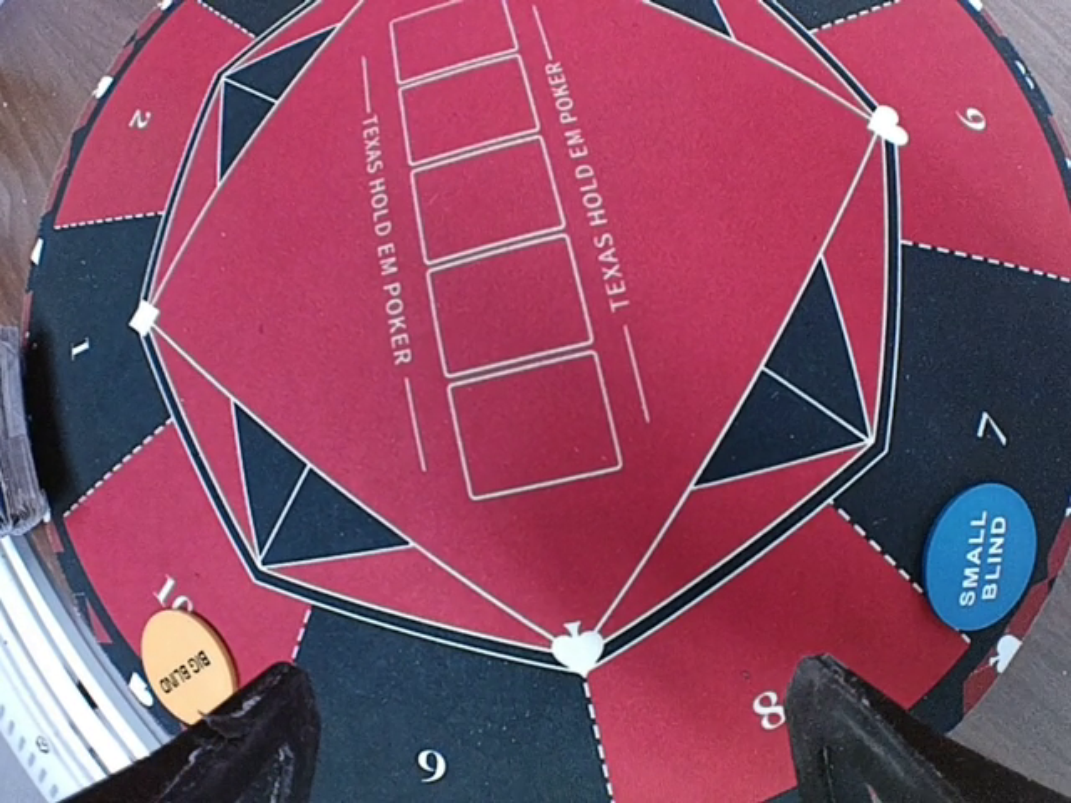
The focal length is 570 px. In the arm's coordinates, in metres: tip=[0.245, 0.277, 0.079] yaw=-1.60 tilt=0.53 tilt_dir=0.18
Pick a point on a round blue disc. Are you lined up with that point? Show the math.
Round blue disc: at (979, 556)
Spot straight below the gripper: (578, 609)
Gap right in the picture ≈ 0.131 m
Gap up in the picture ≈ 0.007 m
Picture right, in the arm's axes = (cos(yaw), sin(yaw)) = (cos(-1.60), sin(-1.60)) = (-0.029, -1.000)
Picture up, in the arm's axes = (-sin(yaw), cos(yaw)) = (1.000, -0.029)
Move = gap right × picture right + gap up × picture up = 0.131 × (-0.029, -1.000) + 0.007 × (1.000, -0.029) = (0.003, -0.131) m
Target = tip + move = (0.245, 0.277) + (0.003, -0.131) = (0.248, 0.146) m
Length of the move = √(0.003² + (-0.131)²) = 0.131 m
Lined up (within 0.02 m)? 0.131 ≥ 0.02, so no
